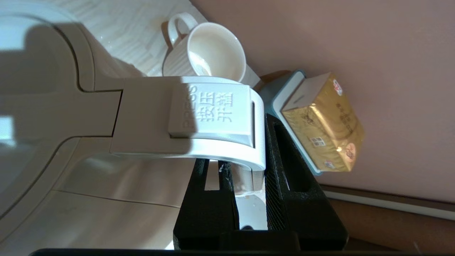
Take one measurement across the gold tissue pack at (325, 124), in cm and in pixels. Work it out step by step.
Real size: about 17.2 cm
Endpoints: (293, 77), (353, 165)
Size in the image = sqrt((353 - 293)^2 + (165 - 77)^2) = 107 px
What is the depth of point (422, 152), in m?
0.431
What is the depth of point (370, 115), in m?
0.424
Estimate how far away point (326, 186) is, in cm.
79.3
